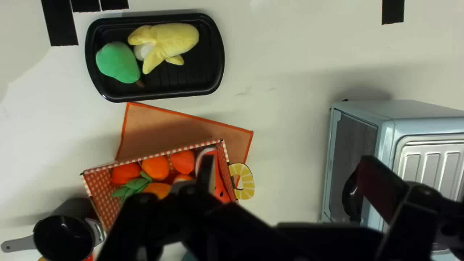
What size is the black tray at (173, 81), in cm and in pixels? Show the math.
Actual size ≈ 25.8 cm
Edges: (86, 61), (223, 53)
Size in pixels = √((223 − 86)² + (61 − 53)²) = 137 px
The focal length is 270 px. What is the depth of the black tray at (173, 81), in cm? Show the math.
Depth = focal length × actual size ÷ size in pixels = 270 × 25.8 ÷ 137 = 50.8 cm
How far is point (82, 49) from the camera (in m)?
0.52
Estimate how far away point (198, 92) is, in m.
0.54
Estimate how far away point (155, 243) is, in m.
0.11
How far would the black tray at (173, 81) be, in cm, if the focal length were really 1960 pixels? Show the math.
Depth = focal length × actual size ÷ size in pixels = 1960 × 25.8 ÷ 137 = 369.1 cm
